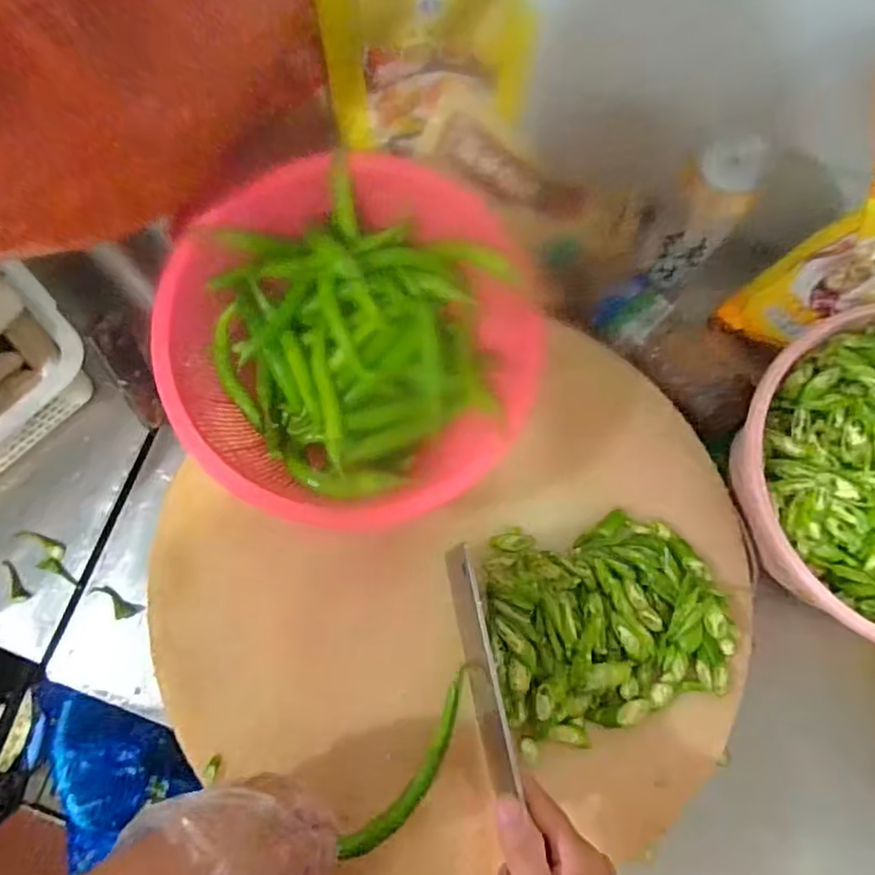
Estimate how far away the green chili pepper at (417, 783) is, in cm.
43.2
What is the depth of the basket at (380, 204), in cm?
47.3
